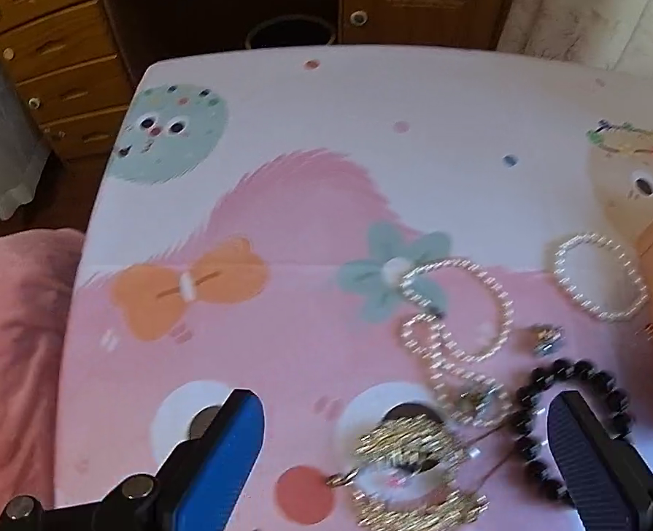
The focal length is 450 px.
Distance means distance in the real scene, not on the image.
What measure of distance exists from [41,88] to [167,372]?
1.02m

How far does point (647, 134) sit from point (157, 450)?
1.596 feet

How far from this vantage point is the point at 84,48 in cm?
82.6

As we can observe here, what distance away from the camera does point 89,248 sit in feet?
1.01

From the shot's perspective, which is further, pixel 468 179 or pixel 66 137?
pixel 66 137

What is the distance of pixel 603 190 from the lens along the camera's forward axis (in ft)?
1.02

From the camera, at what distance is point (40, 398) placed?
0.43 metres

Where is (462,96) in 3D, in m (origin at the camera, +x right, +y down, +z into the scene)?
(0.115, -0.150, 0.361)

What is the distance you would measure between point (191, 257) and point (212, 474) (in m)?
0.23

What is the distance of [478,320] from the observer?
0.27 meters

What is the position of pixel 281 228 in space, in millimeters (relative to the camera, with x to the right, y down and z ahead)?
(-31, -25, 306)

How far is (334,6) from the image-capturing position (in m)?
0.81

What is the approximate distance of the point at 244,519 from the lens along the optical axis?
0.726 ft

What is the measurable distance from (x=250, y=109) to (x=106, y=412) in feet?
0.85

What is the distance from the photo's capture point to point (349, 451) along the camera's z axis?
0.24m

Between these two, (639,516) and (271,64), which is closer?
(639,516)

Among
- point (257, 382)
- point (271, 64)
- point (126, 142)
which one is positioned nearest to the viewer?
point (257, 382)

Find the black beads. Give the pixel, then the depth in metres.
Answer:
[530,420], 0.227 metres
